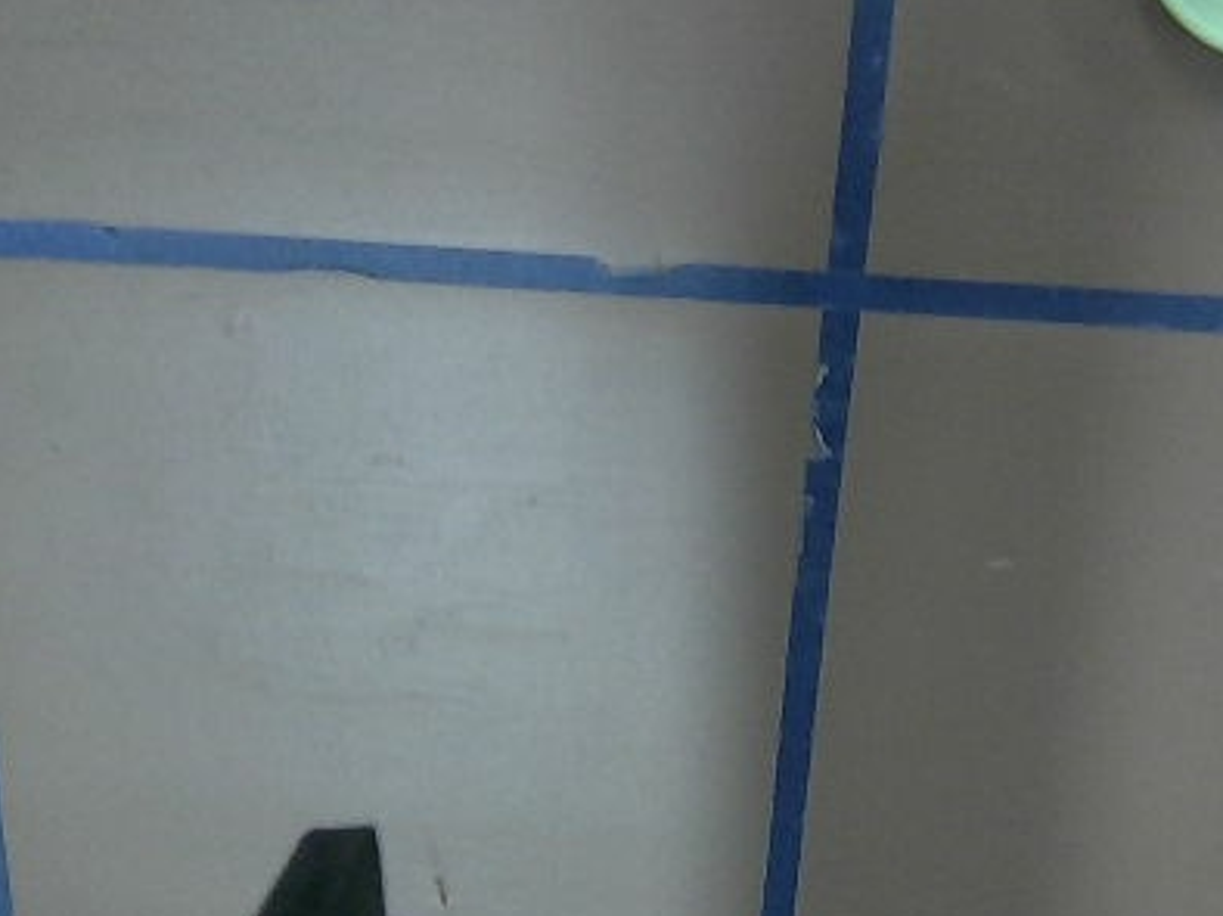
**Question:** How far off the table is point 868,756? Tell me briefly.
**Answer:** It's 0.0cm up.

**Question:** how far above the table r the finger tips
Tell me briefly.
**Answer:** I'd estimate 23.4cm.

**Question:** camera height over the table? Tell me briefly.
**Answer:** The camera is at 37.1cm.

